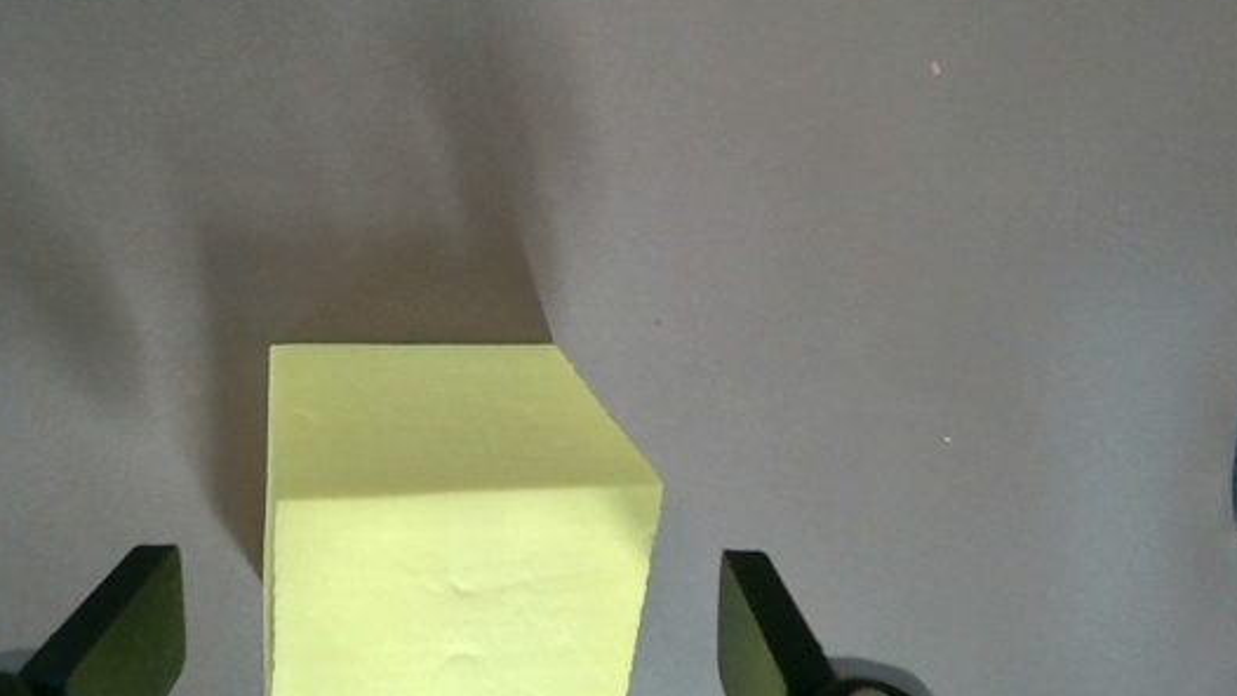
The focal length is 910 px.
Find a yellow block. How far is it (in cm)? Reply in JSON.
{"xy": [462, 506], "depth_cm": 14.0}
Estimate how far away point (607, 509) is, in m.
0.147
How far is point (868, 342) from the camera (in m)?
0.226
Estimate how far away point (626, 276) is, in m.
0.204
